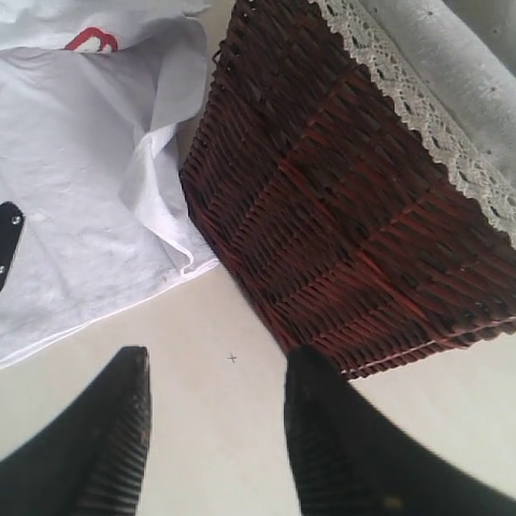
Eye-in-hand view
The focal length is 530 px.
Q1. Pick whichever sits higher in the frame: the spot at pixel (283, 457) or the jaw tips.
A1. In the frame, the jaw tips appear higher than the spot at pixel (283, 457).

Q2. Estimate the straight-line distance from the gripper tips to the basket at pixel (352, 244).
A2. Looks like 0.285 meters.

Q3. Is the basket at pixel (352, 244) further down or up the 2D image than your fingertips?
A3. In the 2D image, the basket at pixel (352, 244) appears further up.

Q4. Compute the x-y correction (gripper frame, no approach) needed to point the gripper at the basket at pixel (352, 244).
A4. It's 0.101 meters right and 0.066 meters down in the gripper's frame.

